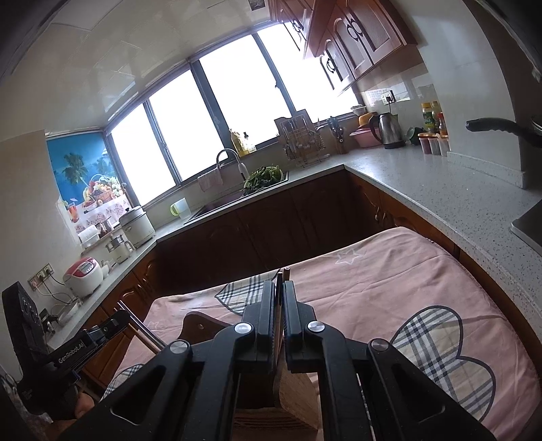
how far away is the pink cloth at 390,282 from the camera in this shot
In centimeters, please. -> 33.0 cm
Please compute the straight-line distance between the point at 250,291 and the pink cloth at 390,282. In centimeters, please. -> 31.3 cm
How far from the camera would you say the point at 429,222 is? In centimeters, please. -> 37.9 cm
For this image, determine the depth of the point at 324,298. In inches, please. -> 14.8 in
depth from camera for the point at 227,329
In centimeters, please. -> 7.6 cm
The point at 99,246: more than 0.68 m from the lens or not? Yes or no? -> yes
